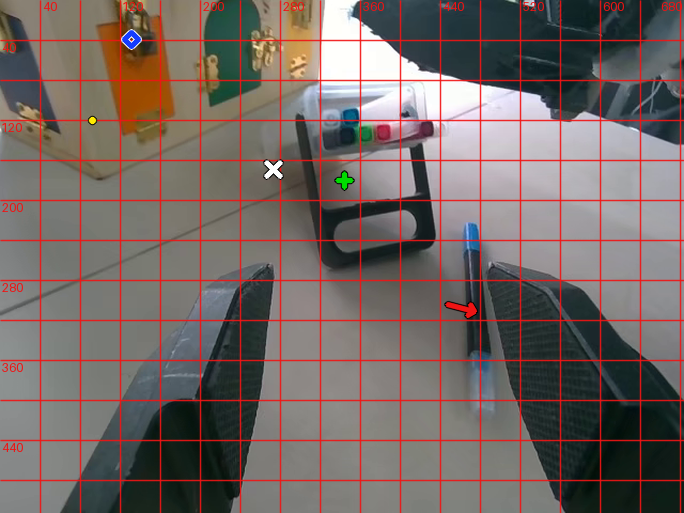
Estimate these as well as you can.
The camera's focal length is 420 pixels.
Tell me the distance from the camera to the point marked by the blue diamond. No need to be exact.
26 cm

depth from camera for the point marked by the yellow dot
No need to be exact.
27 cm

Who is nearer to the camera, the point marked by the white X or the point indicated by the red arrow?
The point indicated by the red arrow

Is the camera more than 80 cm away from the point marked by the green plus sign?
No

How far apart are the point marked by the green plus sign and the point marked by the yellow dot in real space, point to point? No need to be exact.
18 cm

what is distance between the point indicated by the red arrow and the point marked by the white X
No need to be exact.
19 cm

